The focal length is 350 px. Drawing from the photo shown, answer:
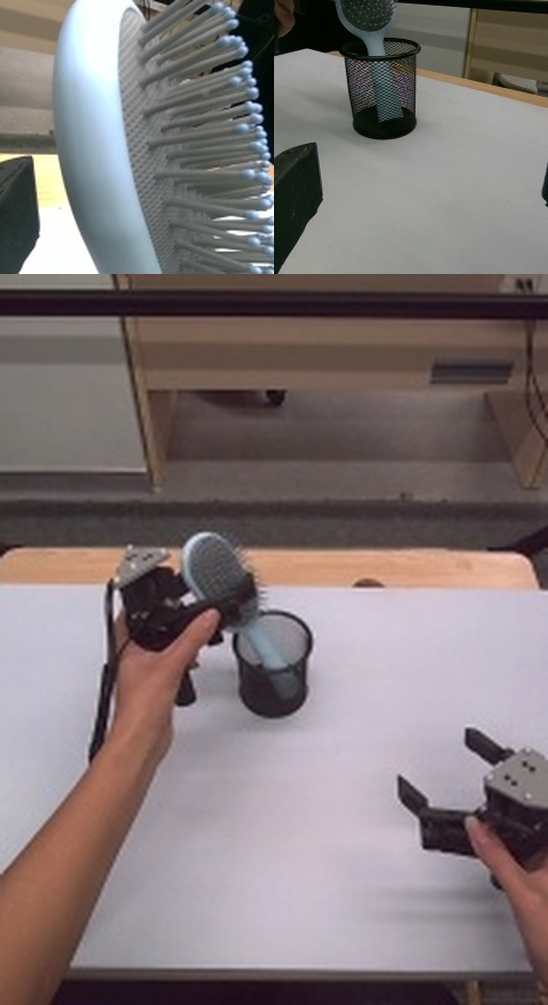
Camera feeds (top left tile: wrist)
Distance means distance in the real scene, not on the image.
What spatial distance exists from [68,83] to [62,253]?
222 millimetres

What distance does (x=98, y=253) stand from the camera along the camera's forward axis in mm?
65

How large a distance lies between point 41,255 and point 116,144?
0.217 m

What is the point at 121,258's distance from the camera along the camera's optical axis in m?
0.065

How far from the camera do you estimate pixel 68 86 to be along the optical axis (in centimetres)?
6.1

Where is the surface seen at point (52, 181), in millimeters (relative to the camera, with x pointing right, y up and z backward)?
(-82, -43, -342)

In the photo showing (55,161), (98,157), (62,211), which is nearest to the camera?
(98,157)

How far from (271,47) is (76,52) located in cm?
131.2

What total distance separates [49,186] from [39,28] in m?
1.067

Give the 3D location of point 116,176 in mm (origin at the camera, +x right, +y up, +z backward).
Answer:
(-3, -7, -60)

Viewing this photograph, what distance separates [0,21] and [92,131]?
4.245 feet

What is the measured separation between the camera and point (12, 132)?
139.8 centimetres

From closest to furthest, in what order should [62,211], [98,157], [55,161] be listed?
[98,157] → [62,211] → [55,161]

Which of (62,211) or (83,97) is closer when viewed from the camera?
(83,97)

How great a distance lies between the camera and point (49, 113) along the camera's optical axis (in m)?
1.605

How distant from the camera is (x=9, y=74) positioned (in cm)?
175.6

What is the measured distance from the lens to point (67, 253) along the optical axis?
0.848 feet

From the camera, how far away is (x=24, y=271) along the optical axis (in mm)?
235

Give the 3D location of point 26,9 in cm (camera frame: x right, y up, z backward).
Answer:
(-37.2, 43.3, -121.1)

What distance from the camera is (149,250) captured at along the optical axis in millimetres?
68

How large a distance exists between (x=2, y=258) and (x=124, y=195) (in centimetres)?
3.3
